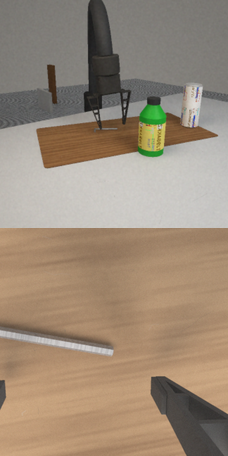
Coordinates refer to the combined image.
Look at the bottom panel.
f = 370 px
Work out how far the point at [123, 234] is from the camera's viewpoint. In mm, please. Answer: 169 millimetres
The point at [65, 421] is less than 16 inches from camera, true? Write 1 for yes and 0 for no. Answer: 1
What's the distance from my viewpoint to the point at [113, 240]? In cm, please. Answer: 16.8 centimetres
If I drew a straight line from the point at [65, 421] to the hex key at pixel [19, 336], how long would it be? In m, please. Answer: 0.049 metres
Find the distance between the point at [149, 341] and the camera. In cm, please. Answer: 18.2 centimetres
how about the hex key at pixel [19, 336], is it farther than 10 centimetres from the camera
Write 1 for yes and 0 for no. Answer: 1
